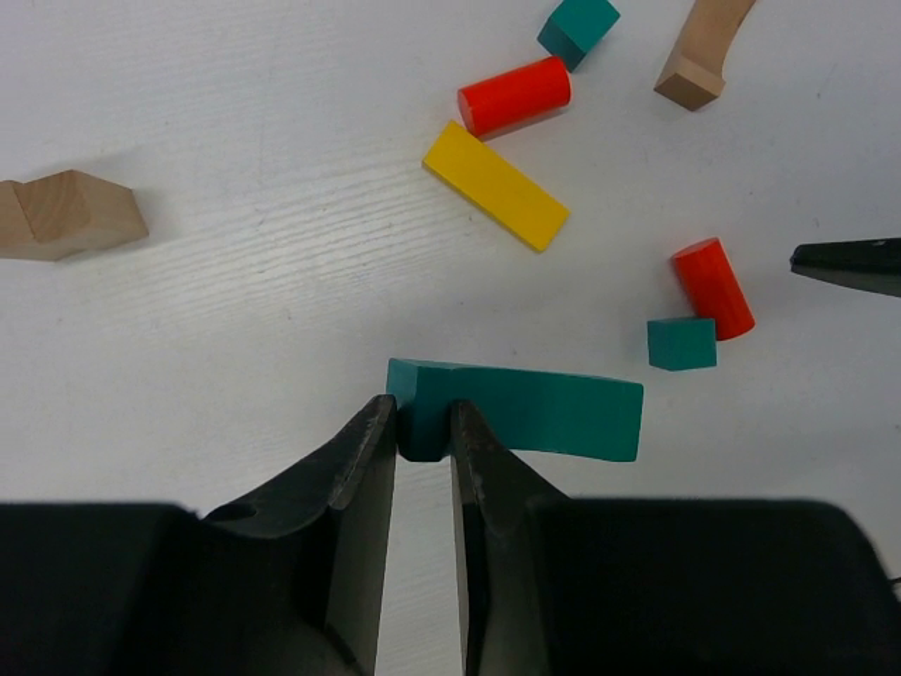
If the image were spun half a turn in its own plane, would the teal cube at (680, 344) lie to the left or right of the yellow bar? Answer: Left.
Cropping in from just one edge, from which edge, bottom or top, would the yellow bar survive longer than the teal cube at (680, 344)? Answer: Bottom.
If y coordinates were measured upward from the bottom edge of the photo, which of the yellow bar or the teal cube at (680, 344) would have the larger y? Answer: The yellow bar.
Moving the center of a region of interest from the yellow bar over to the teal cube at (680, 344), is the horizontal move to the left or right? Answer: Right.
